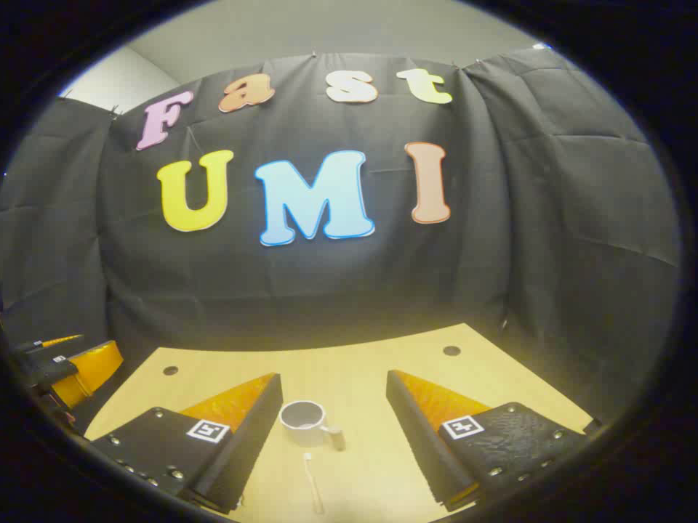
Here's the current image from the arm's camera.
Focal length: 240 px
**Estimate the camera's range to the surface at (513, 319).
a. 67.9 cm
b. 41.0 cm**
a. 67.9 cm

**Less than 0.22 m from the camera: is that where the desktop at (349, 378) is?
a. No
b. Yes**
a. No

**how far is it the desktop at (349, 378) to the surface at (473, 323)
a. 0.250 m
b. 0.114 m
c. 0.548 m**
c. 0.548 m

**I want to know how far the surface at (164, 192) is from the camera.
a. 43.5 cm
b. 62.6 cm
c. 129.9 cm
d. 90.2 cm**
b. 62.6 cm

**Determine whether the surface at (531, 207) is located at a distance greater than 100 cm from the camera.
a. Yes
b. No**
b. No

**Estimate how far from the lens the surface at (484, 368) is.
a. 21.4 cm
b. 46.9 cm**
b. 46.9 cm

